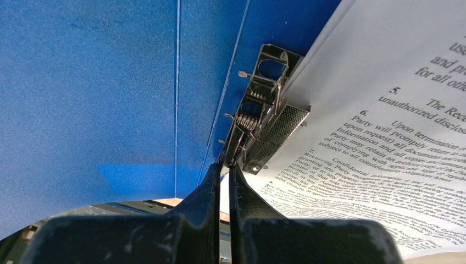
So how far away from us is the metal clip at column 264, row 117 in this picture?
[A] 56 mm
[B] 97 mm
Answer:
[B] 97 mm
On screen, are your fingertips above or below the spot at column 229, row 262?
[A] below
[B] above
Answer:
[B] above
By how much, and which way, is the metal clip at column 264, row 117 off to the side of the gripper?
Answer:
Right 17 mm.
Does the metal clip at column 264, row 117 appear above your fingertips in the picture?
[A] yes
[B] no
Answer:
[A] yes
